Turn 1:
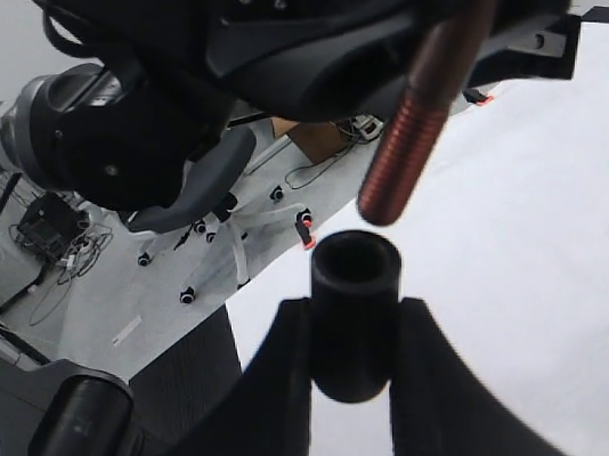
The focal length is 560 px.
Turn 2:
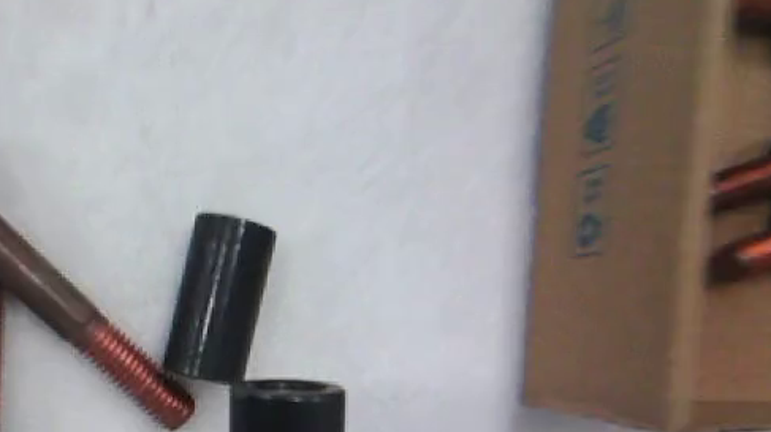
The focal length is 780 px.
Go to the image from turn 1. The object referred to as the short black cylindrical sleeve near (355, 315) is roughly 3 centimeters long.
